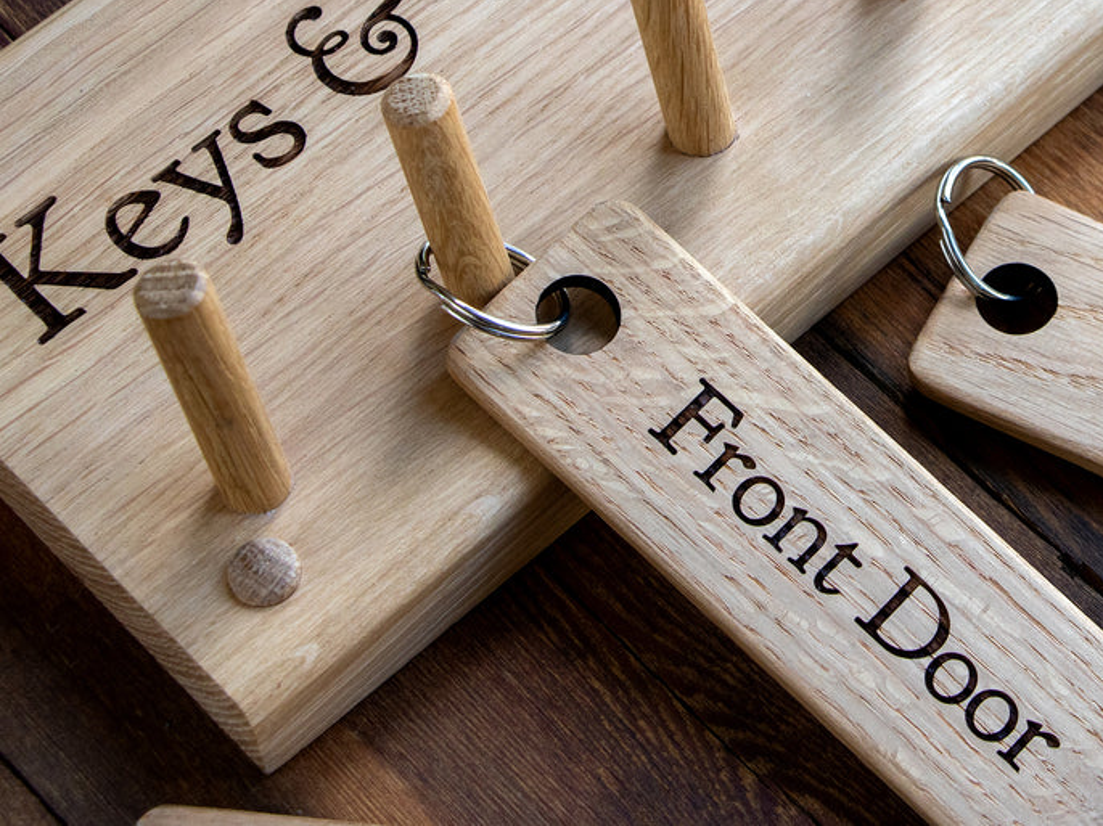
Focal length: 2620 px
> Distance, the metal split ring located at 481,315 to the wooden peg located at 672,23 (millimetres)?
56 mm
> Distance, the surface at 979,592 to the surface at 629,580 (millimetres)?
63 mm
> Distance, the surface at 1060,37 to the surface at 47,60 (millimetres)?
174 mm
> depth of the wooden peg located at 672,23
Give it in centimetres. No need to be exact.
42 cm
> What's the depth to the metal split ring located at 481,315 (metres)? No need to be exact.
0.42 m
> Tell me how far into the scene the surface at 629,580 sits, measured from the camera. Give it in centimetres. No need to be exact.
43 cm
